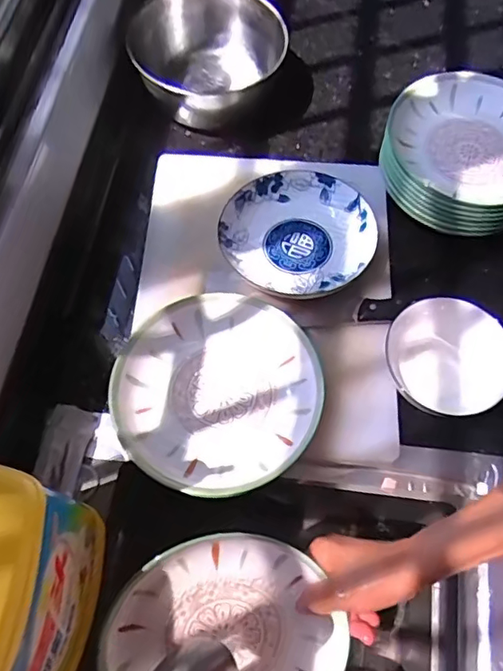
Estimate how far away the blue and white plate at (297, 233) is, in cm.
63.1
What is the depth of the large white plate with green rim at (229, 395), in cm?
53.9
